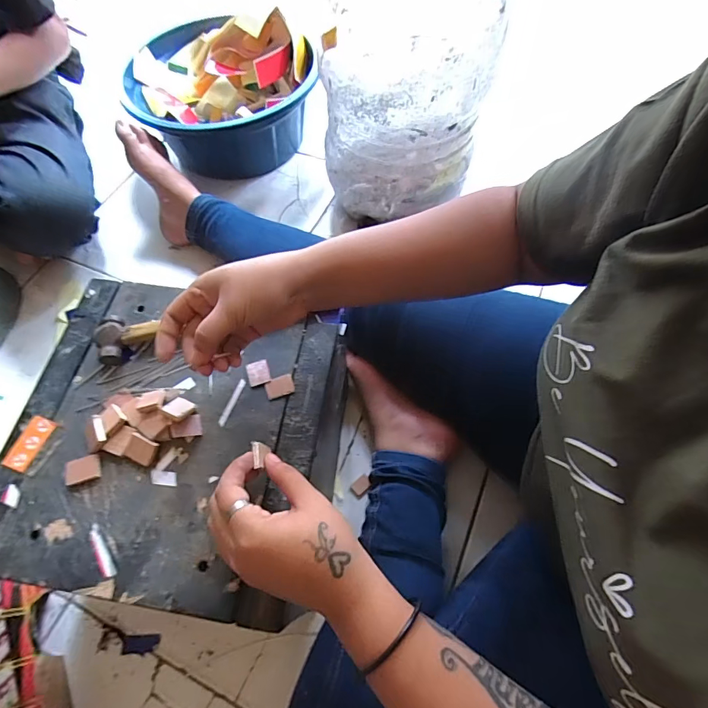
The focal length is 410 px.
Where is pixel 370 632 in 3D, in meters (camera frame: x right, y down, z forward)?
(0.010, 0.168, 0.249)

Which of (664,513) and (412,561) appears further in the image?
(412,561)

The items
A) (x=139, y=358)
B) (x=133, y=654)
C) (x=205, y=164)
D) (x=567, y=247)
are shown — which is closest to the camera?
(x=567, y=247)

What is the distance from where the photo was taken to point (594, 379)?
0.746 ft

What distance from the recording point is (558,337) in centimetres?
27.1

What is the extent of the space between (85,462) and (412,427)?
33.7 centimetres

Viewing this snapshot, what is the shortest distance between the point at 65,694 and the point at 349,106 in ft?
2.469

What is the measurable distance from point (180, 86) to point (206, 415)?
2.522ft

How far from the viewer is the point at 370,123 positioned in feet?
1.767

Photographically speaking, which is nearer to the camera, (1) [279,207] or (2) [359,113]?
(2) [359,113]

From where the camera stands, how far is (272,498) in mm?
334

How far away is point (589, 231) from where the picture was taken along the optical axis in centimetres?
26.4

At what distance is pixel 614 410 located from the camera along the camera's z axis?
217mm

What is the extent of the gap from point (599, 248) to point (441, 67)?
1.125 feet

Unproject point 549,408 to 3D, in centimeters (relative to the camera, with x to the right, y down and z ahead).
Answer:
(12.6, 3.5, 26.5)

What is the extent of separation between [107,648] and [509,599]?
442 mm

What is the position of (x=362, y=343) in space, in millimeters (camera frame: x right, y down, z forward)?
(11, -14, 538)

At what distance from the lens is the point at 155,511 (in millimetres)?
332

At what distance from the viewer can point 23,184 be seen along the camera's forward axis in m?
0.555

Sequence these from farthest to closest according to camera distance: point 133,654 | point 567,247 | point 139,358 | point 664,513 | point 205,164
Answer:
point 205,164, point 133,654, point 139,358, point 567,247, point 664,513

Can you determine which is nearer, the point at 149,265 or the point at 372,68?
the point at 372,68

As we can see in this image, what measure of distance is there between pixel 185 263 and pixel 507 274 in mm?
582

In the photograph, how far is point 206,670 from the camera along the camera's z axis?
1.478 feet
